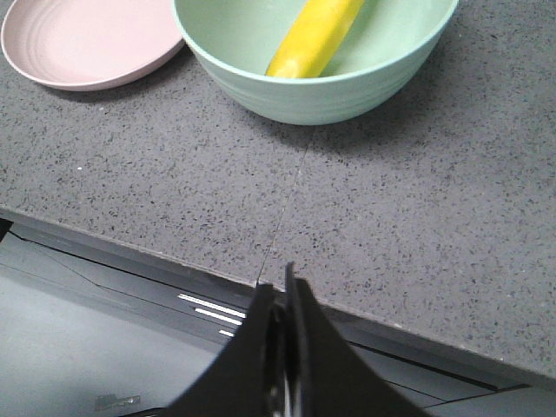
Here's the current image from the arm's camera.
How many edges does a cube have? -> A cube has twelve edges.
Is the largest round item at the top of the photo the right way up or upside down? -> It is the right way up, with its open side facing upwards.
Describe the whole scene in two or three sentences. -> A speckled grey worktop holds a pale green bowl with a long yellow object in it, and a pink plate sits beside it at the upper left. Below the worktop's front edge is a smooth grey, shiny surface. A dark gripper reaches up from the bottom of the picture.
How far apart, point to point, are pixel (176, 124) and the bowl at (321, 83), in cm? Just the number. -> 16.4
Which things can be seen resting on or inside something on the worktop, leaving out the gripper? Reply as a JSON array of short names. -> ["pale green bowl", "yellow banana-like object", "pink plate"]
